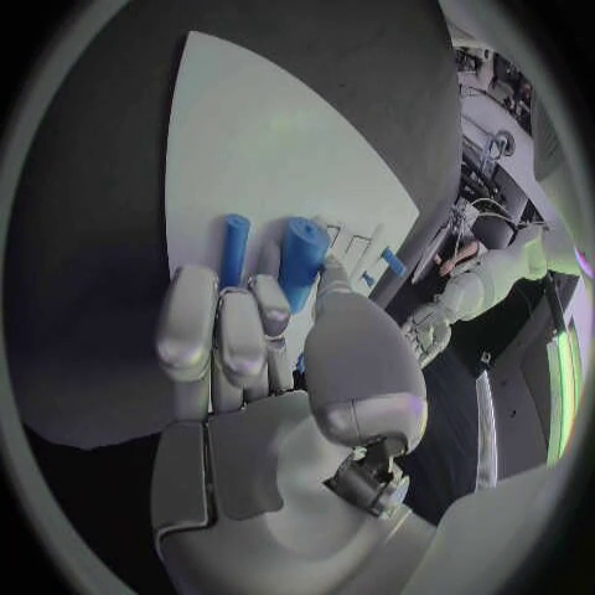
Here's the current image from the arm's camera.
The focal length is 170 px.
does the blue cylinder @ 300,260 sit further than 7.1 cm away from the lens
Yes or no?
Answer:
Yes
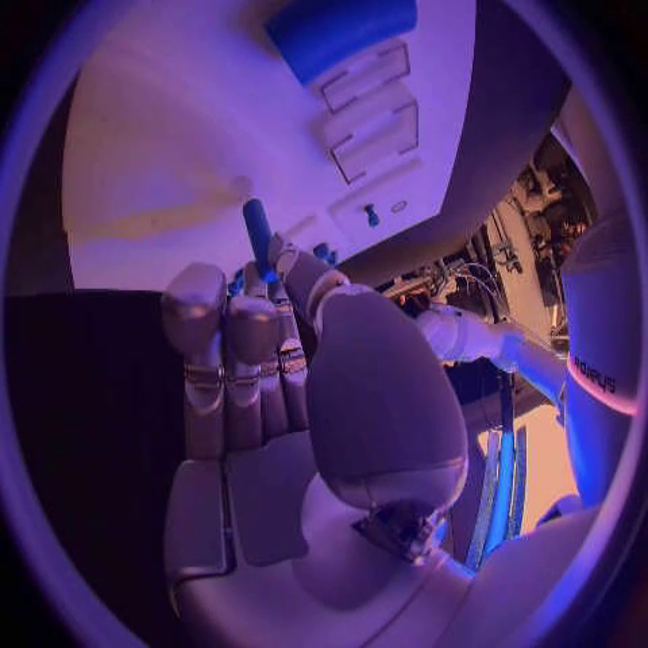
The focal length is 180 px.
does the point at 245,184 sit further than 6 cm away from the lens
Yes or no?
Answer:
Yes
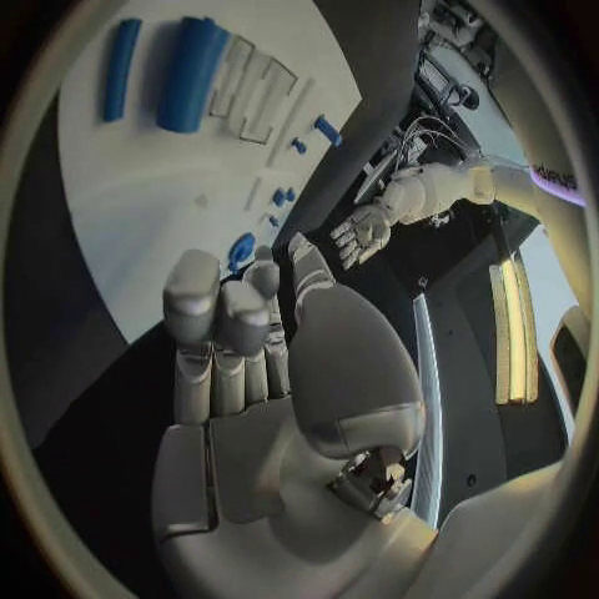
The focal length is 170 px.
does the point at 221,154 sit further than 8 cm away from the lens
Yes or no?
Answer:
Yes
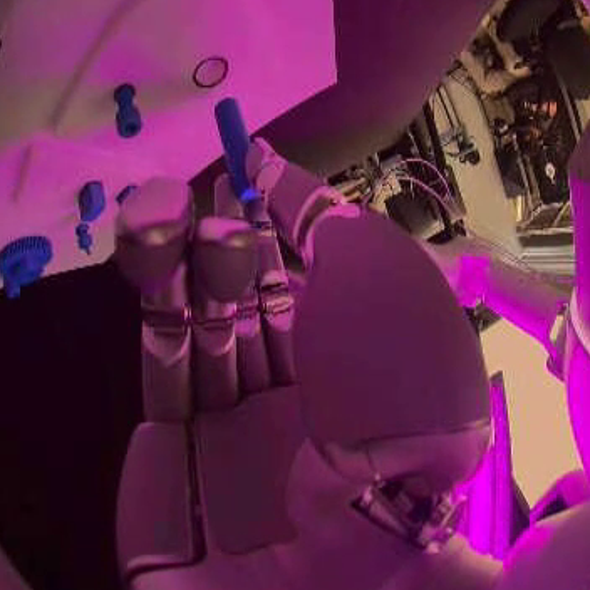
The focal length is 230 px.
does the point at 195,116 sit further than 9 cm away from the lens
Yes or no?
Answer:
Yes
